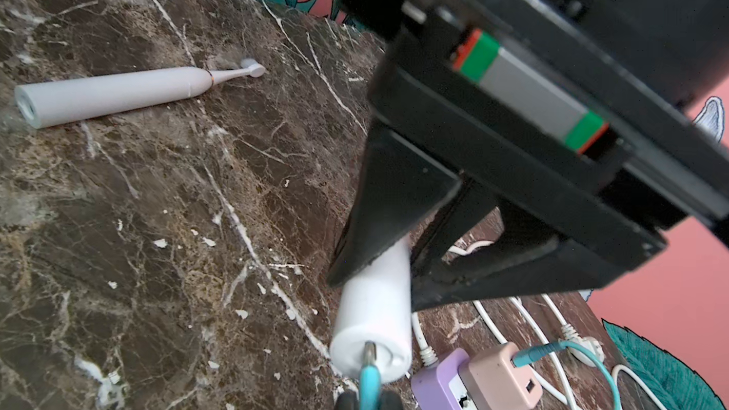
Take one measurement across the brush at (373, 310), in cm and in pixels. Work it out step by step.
Actual size ≈ 2.3 cm
Endpoints: (337, 311), (410, 310)
Size in the image = sqrt((410 - 337)^2 + (311 - 310)^2) = 73 px
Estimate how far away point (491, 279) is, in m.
0.094
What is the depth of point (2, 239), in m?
0.183
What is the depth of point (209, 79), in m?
0.311
